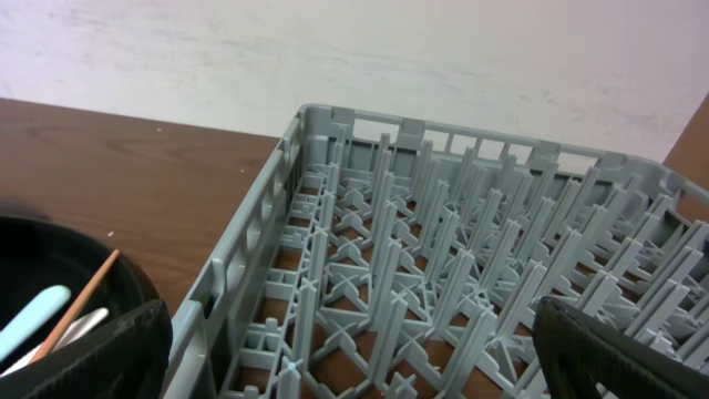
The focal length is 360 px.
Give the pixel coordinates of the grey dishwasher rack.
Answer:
[443, 278]

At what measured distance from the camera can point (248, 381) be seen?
0.245 meters

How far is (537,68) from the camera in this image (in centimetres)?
53.1

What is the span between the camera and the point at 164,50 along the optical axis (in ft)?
1.760

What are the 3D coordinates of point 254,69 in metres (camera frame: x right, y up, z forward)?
(-0.148, 0.195, 0.546)

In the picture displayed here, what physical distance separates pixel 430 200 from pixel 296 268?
0.183 metres

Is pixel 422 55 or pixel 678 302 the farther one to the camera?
pixel 422 55

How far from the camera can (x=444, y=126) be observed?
1.591ft

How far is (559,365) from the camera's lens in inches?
3.31

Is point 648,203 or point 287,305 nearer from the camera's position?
point 287,305

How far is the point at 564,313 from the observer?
0.082 m

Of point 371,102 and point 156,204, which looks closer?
point 156,204

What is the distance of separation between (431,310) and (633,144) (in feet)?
1.694

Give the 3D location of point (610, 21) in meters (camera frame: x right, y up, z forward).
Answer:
(0.360, 0.244, 0.494)

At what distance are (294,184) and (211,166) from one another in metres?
0.150

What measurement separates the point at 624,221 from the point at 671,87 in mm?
235

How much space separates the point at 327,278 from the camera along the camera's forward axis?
1.061 feet

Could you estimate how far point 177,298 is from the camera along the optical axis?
0.302m
